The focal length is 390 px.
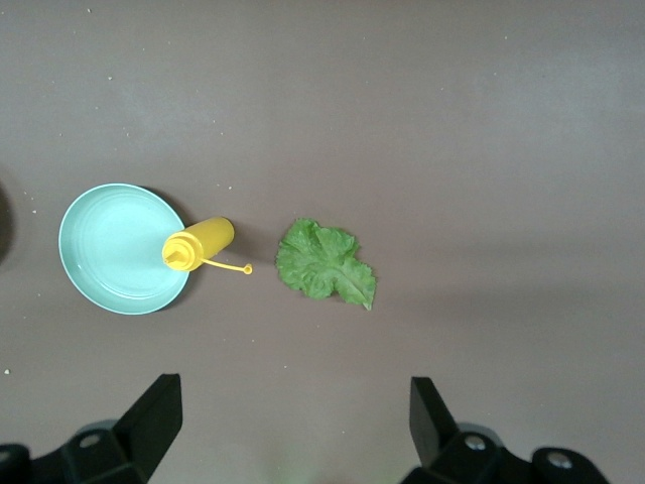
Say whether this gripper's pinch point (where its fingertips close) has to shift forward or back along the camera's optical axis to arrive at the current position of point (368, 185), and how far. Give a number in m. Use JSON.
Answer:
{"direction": "forward", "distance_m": 0.395}

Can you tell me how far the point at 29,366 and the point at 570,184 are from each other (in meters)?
0.895

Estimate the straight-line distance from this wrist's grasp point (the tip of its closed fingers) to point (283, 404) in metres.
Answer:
0.523

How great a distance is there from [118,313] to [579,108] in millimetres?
727

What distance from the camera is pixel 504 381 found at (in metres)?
0.615

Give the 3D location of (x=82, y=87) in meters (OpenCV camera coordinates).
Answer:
(-0.344, -0.221, 0.546)

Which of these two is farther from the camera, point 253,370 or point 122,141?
point 253,370

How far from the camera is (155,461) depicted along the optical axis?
128 millimetres

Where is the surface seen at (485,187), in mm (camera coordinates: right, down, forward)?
(228, -81, 553)

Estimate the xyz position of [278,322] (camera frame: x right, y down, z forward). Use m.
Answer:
(-0.073, 0.122, 0.610)

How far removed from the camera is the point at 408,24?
0.513 m

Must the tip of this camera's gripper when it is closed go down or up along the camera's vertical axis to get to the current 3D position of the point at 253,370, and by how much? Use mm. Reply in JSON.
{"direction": "down", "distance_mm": 145}

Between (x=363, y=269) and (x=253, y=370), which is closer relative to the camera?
(x=363, y=269)

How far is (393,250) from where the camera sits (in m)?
0.578

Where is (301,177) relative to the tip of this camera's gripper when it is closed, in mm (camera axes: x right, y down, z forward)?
(-23, -154, 397)

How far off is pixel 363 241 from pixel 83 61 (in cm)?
46.9

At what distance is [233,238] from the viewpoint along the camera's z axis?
22.95 inches

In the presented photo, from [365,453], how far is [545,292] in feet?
1.284

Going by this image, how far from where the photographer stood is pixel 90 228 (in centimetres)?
58.1

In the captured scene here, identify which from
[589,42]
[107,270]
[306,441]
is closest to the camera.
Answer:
[589,42]

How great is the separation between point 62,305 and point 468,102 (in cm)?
68.7

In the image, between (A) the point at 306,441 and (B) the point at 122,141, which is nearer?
(B) the point at 122,141

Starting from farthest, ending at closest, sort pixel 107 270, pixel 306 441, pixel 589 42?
pixel 306 441, pixel 107 270, pixel 589 42

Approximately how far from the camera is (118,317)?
62.0cm

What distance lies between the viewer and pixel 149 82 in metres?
0.541

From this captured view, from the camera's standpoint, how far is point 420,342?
1.991ft

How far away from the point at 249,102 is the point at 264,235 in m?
0.189
